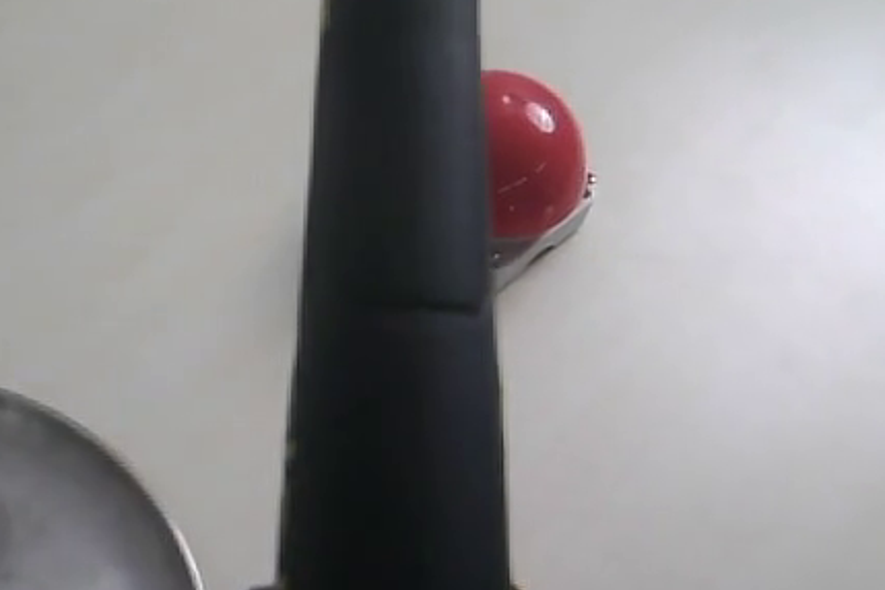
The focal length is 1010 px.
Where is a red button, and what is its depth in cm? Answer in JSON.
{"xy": [535, 141], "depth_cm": 46.1}
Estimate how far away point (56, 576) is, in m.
0.39
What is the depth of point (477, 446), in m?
0.09
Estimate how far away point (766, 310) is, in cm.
51.2
